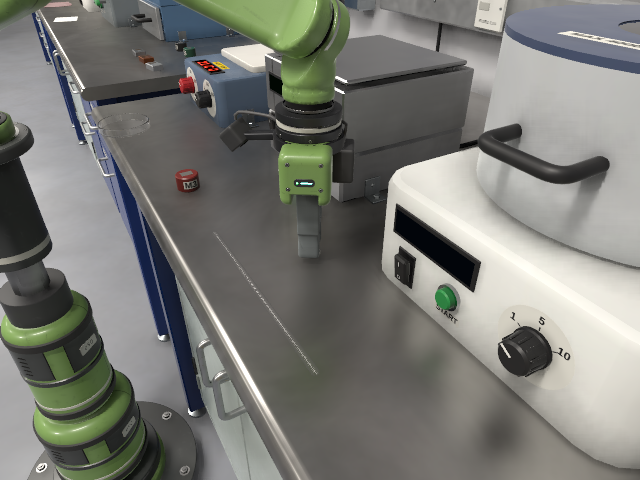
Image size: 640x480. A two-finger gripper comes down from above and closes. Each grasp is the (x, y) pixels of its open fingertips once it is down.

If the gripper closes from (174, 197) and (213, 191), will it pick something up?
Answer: No

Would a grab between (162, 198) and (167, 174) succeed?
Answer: No

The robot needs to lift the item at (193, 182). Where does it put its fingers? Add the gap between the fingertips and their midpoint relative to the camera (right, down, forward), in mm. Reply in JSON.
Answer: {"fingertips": [[169, 187], [207, 182]], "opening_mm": 52, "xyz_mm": [-186, -78, 671]}

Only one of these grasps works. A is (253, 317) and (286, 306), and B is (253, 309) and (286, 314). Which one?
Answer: A

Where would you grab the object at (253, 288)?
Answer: [[243, 297], [269, 288]]

